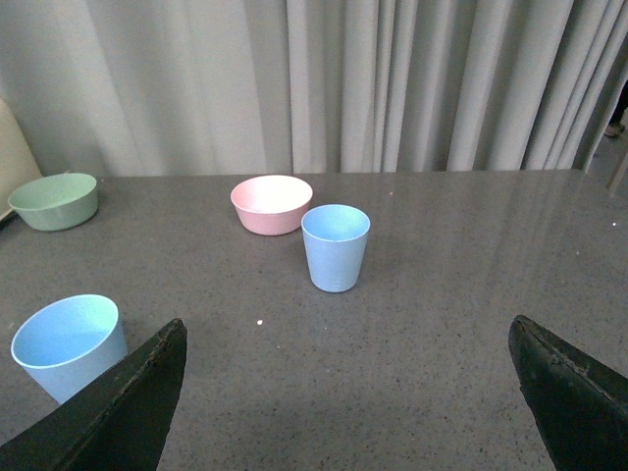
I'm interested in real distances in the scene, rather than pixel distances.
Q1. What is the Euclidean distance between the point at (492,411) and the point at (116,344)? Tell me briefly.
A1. Straight line: 0.316 metres.

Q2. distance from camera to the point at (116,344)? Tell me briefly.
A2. Estimated at 0.314 metres.

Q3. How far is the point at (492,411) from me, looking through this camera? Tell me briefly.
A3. It's 0.327 metres away.

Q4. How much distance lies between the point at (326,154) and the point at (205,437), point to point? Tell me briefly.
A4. The distance is about 0.537 metres.

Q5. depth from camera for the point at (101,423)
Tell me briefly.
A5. Roughly 0.065 metres from the viewpoint.

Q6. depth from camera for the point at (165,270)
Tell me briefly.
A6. It's 0.490 metres away.

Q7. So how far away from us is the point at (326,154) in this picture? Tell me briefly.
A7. About 0.729 metres.

